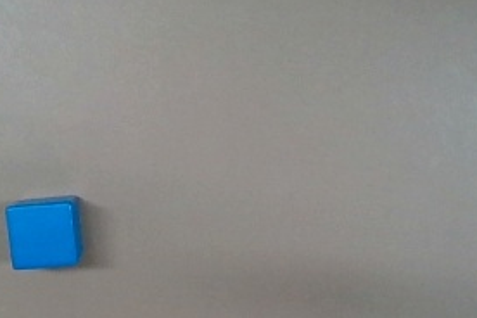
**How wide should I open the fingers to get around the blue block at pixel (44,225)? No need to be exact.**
0.05 meters.

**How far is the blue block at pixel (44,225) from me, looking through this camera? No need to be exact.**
0.50 meters.

